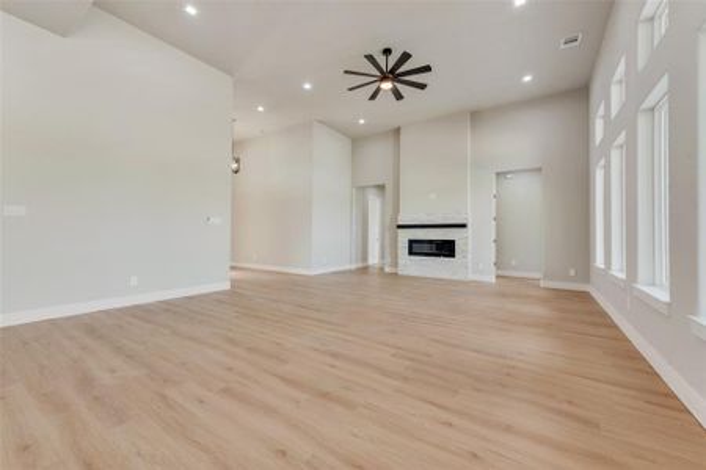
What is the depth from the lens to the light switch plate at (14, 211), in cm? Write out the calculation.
Edge pixels: (2, 210), (26, 210)
Real size across the view ≈ 25.2 cm
Apparent size = 26 − 2 = 24 px
Focal length ≈ 300 px
Depth = focal length × real size ÷ apparent size = 300 × 25.2 ÷ 24 = 315.0 cm
